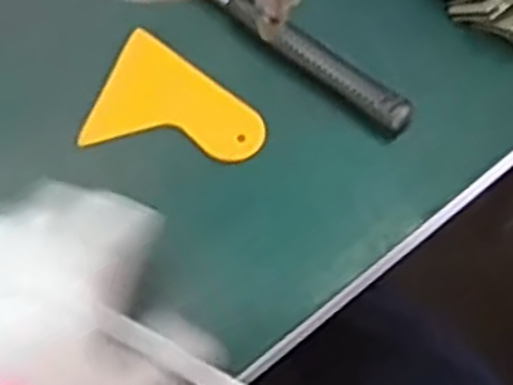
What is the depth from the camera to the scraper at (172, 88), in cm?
53.5
